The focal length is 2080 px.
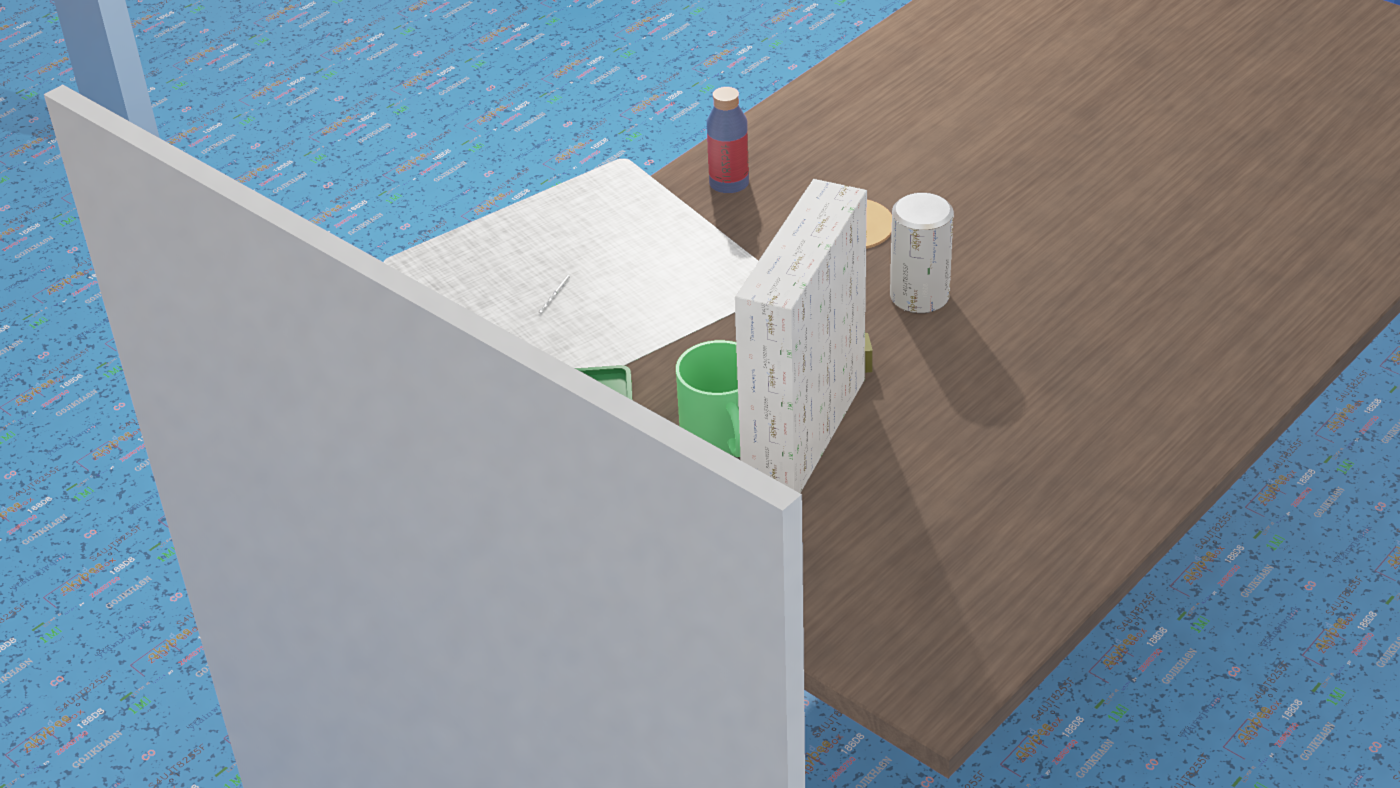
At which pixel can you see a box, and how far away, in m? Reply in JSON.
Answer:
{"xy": [802, 333], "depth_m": 1.965}

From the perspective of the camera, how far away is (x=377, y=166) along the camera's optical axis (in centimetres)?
368.4

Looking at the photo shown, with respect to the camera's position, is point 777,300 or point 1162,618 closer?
point 777,300

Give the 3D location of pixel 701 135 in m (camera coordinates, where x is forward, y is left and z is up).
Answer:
(3.717, -0.003, 0.463)

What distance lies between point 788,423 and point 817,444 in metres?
0.10

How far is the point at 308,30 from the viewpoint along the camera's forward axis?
13.301 feet

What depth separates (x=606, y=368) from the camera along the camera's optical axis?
2231 mm

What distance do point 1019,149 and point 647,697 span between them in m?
1.13

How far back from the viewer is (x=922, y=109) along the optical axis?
2.61 m

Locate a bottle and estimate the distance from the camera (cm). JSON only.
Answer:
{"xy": [727, 143], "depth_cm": 244.4}

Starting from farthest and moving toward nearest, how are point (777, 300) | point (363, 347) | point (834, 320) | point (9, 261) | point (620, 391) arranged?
1. point (9, 261)
2. point (620, 391)
3. point (834, 320)
4. point (777, 300)
5. point (363, 347)

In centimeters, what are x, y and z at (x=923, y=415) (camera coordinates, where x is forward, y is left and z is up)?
(217.0, -23.4, -2.2)

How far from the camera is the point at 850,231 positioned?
6.677ft

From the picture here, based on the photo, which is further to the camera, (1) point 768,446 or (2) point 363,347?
(1) point 768,446

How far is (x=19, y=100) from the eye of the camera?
3.90 meters

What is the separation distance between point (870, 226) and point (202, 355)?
0.86 metres

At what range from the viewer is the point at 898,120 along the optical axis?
259.5 centimetres

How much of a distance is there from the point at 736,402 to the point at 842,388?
4.89 inches

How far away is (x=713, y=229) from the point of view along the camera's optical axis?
2.43 m
